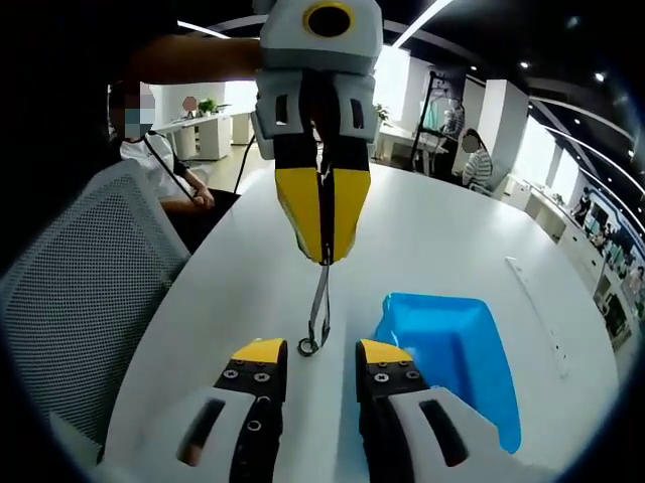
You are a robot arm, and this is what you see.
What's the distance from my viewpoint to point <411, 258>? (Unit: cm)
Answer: Its depth is about 30.2 cm.
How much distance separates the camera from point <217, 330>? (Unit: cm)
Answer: 17.6 cm or so.
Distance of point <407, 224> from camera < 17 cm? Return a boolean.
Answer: False
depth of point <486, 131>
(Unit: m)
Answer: Approximately 2.687 m.
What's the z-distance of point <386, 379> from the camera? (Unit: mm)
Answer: The camera is 72 mm from point <386, 379>.
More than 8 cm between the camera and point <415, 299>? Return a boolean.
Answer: True
